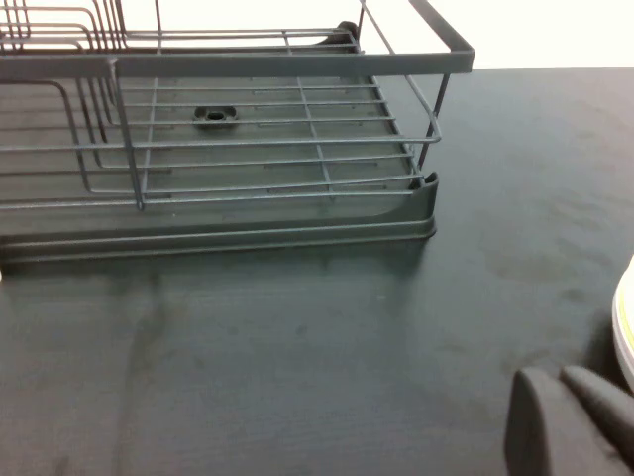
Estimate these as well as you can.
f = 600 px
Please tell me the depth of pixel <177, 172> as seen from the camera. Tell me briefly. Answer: Depth: 0.421 m.
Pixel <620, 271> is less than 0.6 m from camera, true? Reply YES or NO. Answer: YES
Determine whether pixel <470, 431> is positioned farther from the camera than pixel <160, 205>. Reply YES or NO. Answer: NO
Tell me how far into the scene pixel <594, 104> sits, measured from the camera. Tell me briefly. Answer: Close to 0.570 m.
